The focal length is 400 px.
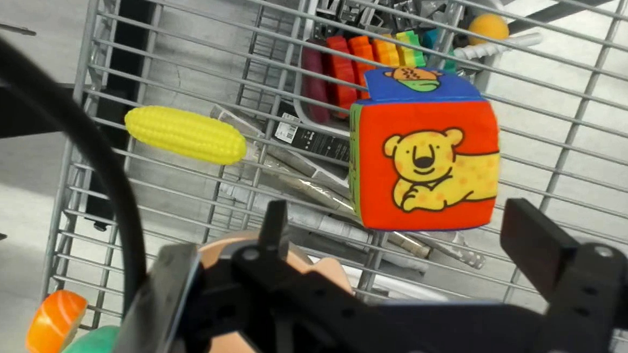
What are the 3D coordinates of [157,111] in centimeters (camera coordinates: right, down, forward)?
(-11.5, -4.8, 29.5)

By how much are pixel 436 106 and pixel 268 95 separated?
0.717 meters

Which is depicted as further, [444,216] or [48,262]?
[48,262]

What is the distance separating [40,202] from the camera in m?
1.097

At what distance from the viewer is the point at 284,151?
0.865 m

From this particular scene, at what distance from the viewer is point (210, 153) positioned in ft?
0.965

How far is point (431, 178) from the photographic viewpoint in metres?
0.234

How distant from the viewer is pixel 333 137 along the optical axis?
2.549ft

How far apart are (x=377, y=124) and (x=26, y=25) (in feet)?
3.619

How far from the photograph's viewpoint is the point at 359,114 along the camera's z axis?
0.235m

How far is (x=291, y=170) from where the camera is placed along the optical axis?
0.895 metres

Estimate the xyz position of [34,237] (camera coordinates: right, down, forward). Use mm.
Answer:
(-769, 169, 1120)

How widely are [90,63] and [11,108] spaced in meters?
0.396

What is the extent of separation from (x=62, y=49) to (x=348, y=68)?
773 mm

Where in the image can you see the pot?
(329, 275)

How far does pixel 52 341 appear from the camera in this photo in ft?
1.041

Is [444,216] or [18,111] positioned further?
[18,111]

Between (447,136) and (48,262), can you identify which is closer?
(447,136)
